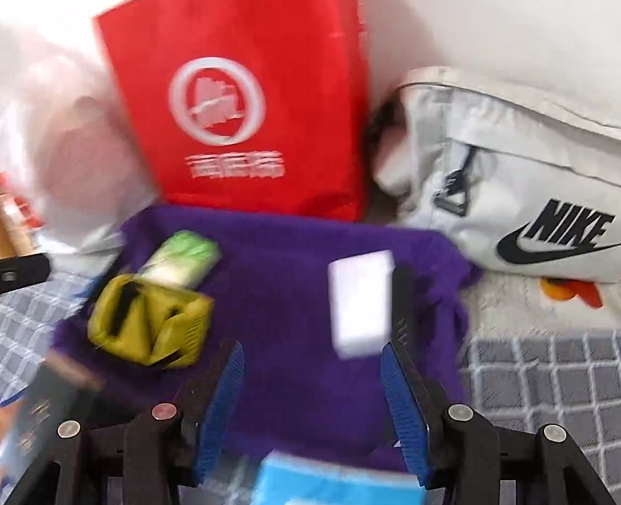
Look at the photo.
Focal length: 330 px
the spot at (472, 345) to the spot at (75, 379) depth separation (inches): 2.1
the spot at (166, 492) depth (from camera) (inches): 1.9
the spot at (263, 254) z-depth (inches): 13.0
